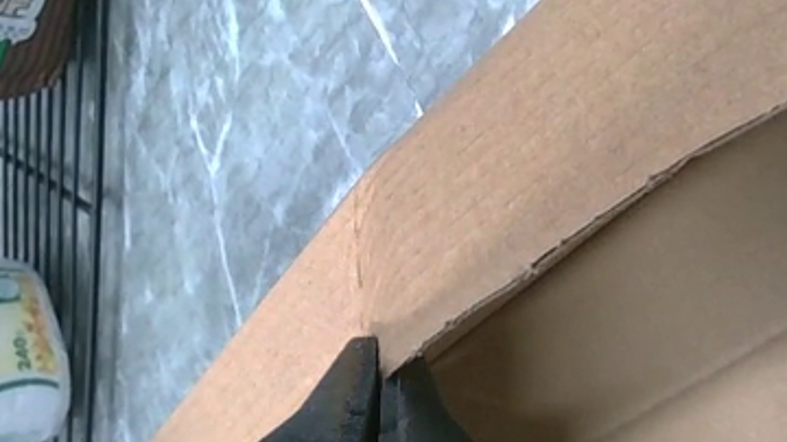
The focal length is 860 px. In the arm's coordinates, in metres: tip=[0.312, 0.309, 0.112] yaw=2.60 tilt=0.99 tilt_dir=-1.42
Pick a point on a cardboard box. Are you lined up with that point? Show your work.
Cardboard box: at (731, 241)
Spot straight below the gripper: (662, 282)
Gap right in the image ≈ 0.016 m
Gap up in the image ≈ 0.012 m
Image right, in the arm's axes = (cos(yaw), sin(yaw)) = (cos(2.60), sin(2.60)) = (-0.857, 0.516)
Image up, in the arm's axes = (-sin(yaw), cos(yaw)) = (-0.516, -0.857)
Move = gap right · image right + gap up · image up = 0.016 · (-0.857, 0.516) + 0.012 · (-0.516, -0.857) = (-0.020, -0.002) m
New position = tip + move = (0.312, 0.309) + (-0.020, -0.002) = (0.292, 0.307) m
Distance to move = √((-0.020)² + (-0.002)²) = 0.02010 m
Lined up (within 0.02 m)? 0.02010 ≥ 0.02, so no
